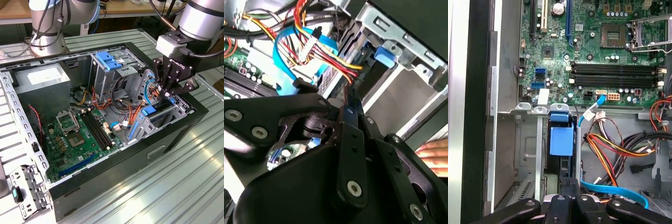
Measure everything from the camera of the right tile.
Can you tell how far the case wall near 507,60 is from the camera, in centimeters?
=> The case wall near 507,60 has a depth from the camera of 27.2 centimeters.
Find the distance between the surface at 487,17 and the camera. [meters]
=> Looking through the camera, the surface at 487,17 is about 0.163 meters away.
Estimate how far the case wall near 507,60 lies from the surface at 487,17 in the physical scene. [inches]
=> Measured point to point, the surface at 487,17 and the case wall near 507,60 are 4.4 inches apart.
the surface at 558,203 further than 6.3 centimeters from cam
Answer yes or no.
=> Yes
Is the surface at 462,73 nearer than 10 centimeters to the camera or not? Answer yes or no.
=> No
